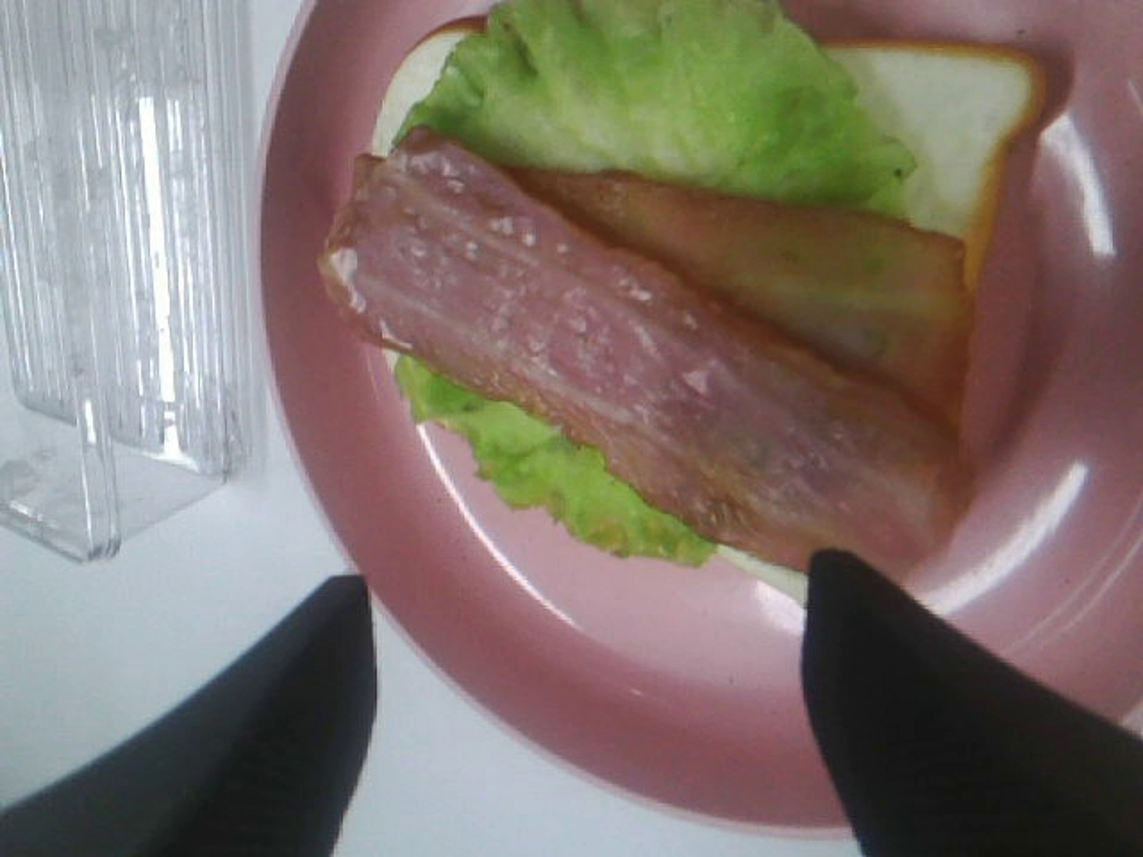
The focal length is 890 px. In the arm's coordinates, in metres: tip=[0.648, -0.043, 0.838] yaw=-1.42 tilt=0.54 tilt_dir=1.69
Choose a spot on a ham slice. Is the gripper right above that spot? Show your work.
Ham slice: at (788, 456)
Where the gripper would land: (720, 479)
Offset right in the image ≈ 0.012 m
Offset up in the image ≈ 0.007 m
Image right, in the arm's axes = (cos(yaw), sin(yaw)) = (cos(-1.42), sin(-1.42)) = (0.150, -0.989)
Image up, in the arm's axes = (-sin(yaw), cos(yaw)) = (0.989, 0.150)
Move = offset right × image right + offset up × image up = 0.012 × (0.150, -0.989) + 0.007 × (0.989, 0.150) = (0.009, -0.011) m
New position = tip + move = (0.648, -0.043) + (0.009, -0.011) = (0.657, -0.054) m
Length of the move = √(0.009² + (-0.011)²) = 0.014 m
Lined up (within 0.02 m)? 0.014 < 0.02, so yes
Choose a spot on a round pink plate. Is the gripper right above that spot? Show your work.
Round pink plate: at (649, 670)
Where the gripper would land: (720, 479)
Offset right in the image ≈ -0.022 m
Offset up in the image ≈ -0.065 m
Image right, in the arm's axes = (cos(yaw), sin(yaw)) = (cos(-1.42), sin(-1.42)) = (0.150, -0.989)
Image up, in the arm's axes = (-sin(yaw), cos(yaw)) = (0.989, 0.150)
Move = offset right × image right + offset up × image up = -0.022 × (0.150, -0.989) + (-0.065) × (0.989, 0.150) = (-0.068, 0.012) m
New position = tip + move = (0.648, -0.043) + (-0.068, 0.012) = (0.580, -0.031) m
Length of the move = √((-0.068)² + 0.012²) = 0.069 m
Lined up (within 0.02 m)? 0.069 ≥ 0.02, so no
